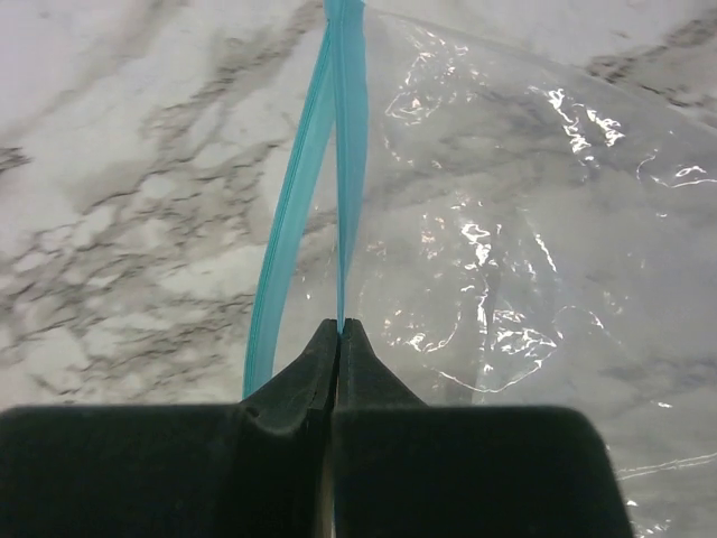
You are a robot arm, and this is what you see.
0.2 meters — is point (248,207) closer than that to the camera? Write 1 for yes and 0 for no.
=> 0
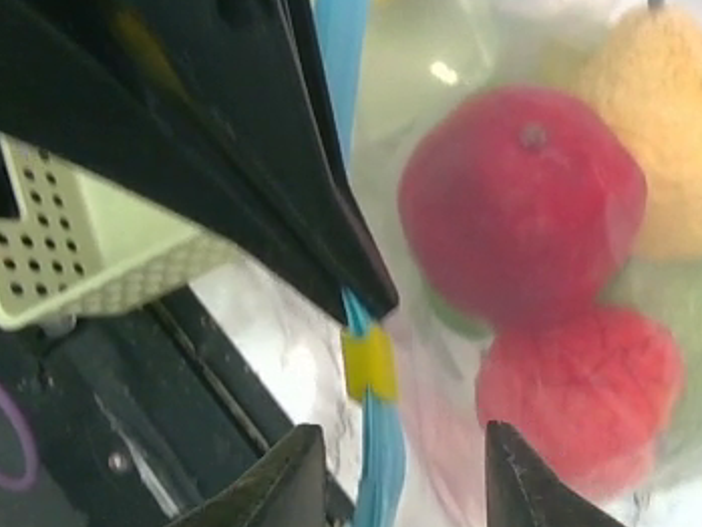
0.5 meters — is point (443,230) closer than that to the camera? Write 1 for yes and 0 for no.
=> 1
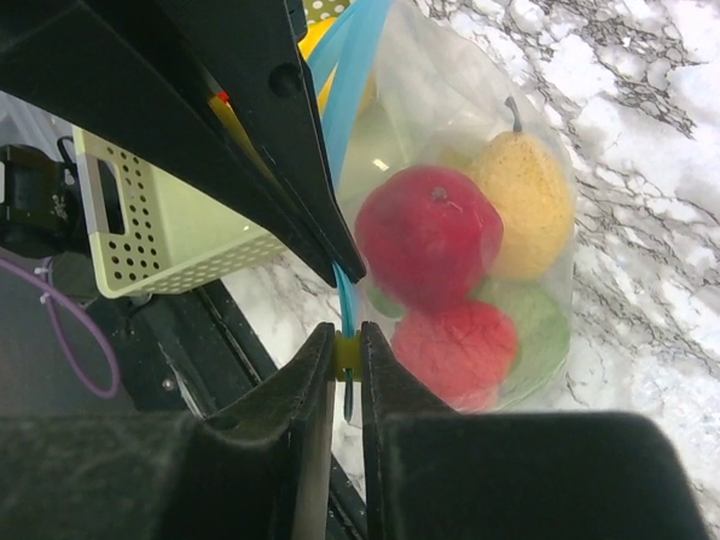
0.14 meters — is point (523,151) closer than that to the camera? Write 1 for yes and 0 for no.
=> 0
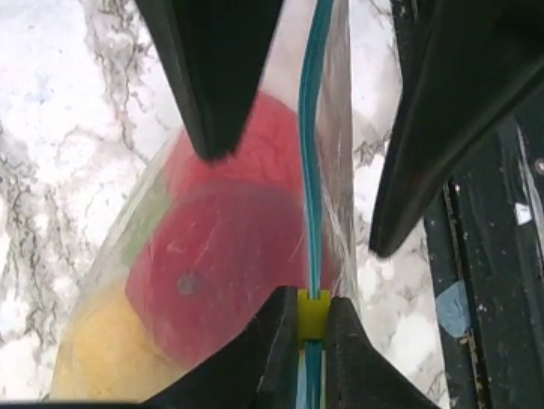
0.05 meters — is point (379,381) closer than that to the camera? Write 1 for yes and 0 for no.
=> 0
